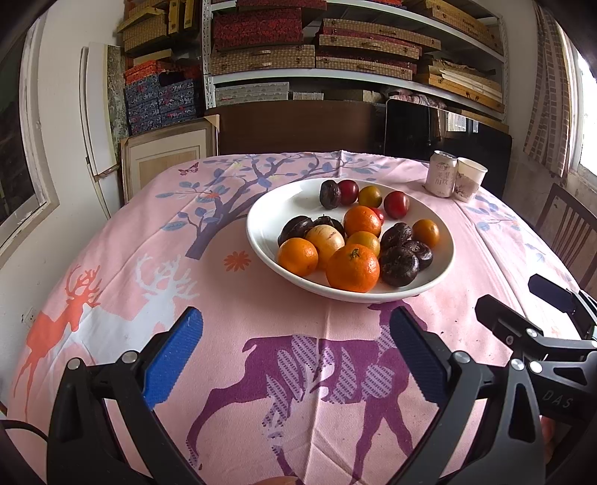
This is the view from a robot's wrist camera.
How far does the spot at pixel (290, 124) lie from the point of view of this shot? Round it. 1.04 m.
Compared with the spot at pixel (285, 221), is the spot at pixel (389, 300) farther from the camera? No.
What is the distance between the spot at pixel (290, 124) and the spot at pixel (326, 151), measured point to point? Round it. 0.23 m.
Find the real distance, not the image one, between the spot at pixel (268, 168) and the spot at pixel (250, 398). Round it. 0.46 m.
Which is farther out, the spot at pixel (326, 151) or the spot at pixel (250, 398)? The spot at pixel (326, 151).
